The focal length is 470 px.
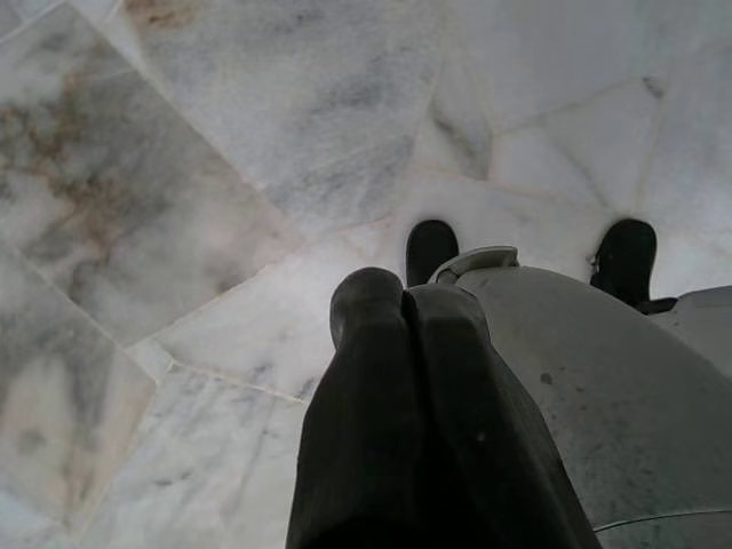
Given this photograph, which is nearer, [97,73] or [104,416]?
[97,73]

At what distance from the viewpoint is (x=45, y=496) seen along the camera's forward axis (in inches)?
28.61

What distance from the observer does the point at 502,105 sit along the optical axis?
0.576 meters

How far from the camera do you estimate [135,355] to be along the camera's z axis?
0.673m

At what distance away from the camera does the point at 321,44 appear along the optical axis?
573 mm

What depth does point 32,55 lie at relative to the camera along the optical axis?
589 millimetres

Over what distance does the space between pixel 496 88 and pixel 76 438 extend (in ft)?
2.565

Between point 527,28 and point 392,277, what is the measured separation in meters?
0.579

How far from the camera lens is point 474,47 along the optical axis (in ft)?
1.846

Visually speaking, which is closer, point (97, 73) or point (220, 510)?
point (97, 73)

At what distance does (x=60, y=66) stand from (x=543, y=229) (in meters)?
0.657

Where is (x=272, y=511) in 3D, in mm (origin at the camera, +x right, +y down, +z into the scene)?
(-150, 369, 720)

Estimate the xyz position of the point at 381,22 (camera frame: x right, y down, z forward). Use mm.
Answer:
(15, -308, 563)

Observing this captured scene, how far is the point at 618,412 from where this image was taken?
10.7 centimetres

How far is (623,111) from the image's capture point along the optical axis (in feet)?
1.869

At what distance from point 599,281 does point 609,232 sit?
0.213 ft

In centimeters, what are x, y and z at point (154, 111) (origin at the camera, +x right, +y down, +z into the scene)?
(-27.7, -21.1, 59.7)

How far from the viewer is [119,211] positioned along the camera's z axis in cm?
62.6

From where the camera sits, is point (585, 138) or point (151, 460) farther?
point (151, 460)

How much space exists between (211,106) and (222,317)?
283 millimetres

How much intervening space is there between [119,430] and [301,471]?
29.88 inches
